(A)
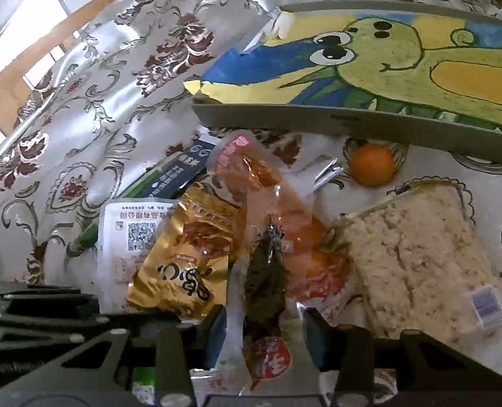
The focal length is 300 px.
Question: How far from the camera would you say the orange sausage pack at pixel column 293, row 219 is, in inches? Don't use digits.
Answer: Seven inches

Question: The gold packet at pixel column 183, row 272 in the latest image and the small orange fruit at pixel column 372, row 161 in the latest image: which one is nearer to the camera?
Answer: The gold packet

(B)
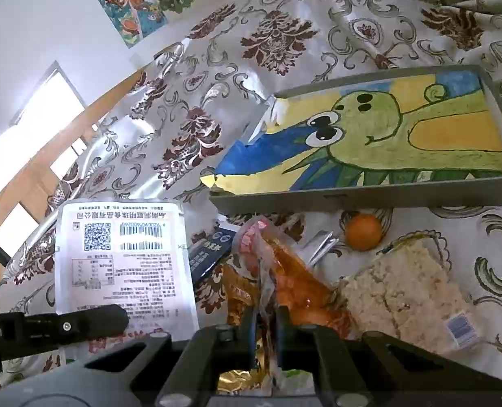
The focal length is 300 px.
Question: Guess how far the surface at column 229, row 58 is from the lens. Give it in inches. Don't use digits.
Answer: Twenty-four inches

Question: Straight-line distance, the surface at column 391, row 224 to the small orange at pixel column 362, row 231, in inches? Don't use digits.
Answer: One inch

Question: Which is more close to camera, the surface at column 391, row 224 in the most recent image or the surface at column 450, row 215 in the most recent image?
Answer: The surface at column 450, row 215 in the most recent image

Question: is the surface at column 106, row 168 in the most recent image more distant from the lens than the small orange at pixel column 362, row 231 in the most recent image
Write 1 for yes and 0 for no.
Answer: 1

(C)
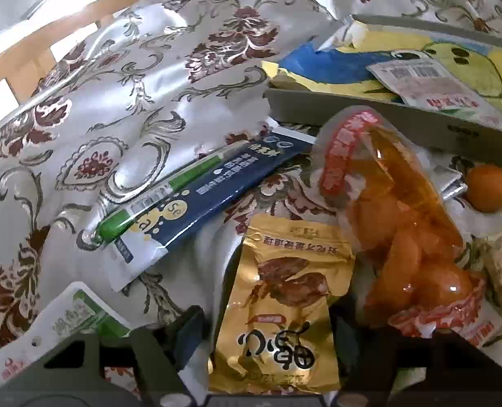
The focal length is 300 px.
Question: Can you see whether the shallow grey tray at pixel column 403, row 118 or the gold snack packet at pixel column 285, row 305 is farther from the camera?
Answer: The shallow grey tray

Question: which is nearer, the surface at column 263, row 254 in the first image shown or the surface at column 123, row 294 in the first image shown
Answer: The surface at column 263, row 254 in the first image shown

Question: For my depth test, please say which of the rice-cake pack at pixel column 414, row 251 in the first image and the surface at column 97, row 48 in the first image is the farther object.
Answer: The surface at column 97, row 48 in the first image

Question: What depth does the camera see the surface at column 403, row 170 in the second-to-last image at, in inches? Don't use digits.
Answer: Eleven inches

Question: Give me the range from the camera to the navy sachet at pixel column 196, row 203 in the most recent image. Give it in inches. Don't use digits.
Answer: Seven inches

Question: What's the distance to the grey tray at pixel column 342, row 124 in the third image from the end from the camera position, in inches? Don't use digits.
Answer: Nine inches

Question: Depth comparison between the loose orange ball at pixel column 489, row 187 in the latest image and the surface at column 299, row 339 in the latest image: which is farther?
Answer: The loose orange ball at pixel column 489, row 187 in the latest image

